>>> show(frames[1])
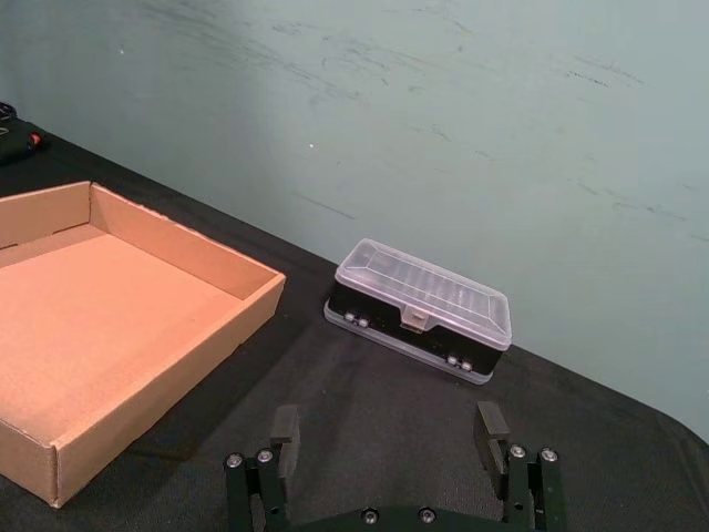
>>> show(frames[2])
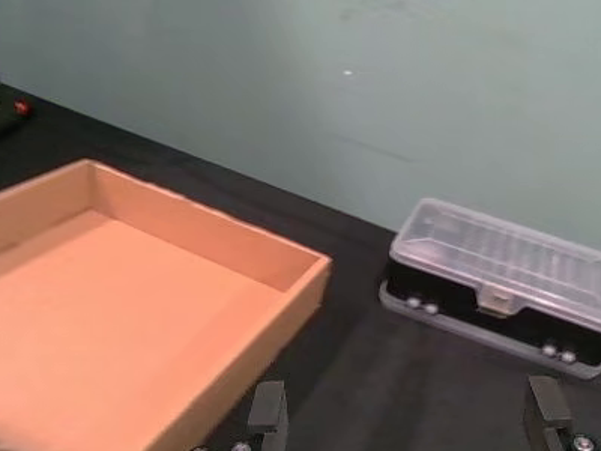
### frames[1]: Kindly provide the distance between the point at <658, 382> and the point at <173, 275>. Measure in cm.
71.5

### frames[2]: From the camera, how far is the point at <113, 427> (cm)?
30.1

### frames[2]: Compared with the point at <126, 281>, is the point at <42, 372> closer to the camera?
yep

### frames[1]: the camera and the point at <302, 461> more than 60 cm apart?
nope

